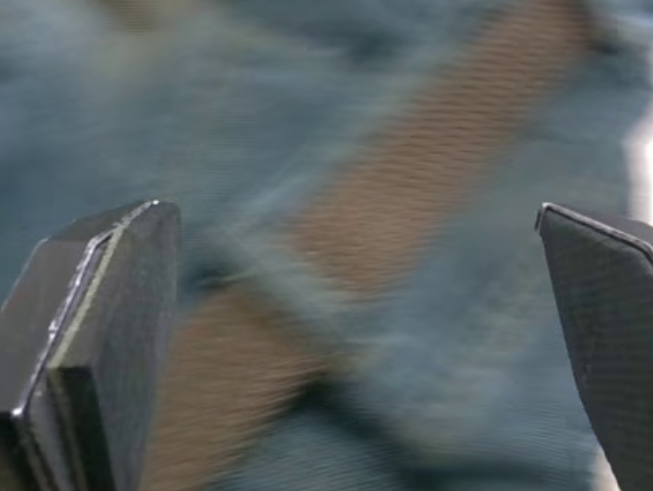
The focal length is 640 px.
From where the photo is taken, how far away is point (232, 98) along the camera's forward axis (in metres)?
0.17

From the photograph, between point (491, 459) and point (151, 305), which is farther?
point (491, 459)

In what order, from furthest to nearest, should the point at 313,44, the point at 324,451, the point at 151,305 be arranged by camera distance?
1. the point at 313,44
2. the point at 324,451
3. the point at 151,305

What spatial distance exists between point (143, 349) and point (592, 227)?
0.06 m

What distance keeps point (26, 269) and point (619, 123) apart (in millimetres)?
200

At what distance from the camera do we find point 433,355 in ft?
0.48

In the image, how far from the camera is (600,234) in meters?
0.09

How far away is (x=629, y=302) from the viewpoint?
0.08 meters

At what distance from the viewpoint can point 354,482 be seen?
13.3 cm

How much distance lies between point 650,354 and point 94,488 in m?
0.06

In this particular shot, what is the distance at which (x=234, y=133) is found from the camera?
6.57 inches

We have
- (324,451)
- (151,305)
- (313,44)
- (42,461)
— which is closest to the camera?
(42,461)

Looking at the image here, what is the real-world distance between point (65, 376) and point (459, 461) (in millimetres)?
96

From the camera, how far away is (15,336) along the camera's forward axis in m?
0.06

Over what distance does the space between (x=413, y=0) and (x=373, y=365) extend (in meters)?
0.13

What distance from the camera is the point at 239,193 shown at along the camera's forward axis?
0.16 metres

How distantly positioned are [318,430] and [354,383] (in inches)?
0.48

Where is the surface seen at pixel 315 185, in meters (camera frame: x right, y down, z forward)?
(-0.003, -0.015, 0.161)

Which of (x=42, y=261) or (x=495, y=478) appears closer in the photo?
(x=42, y=261)

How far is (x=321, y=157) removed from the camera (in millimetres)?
167

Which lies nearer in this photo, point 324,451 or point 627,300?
point 627,300

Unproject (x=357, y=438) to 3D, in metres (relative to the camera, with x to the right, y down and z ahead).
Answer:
(0.006, 0.040, 0.136)

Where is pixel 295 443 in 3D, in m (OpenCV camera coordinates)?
(-0.007, 0.041, 0.134)
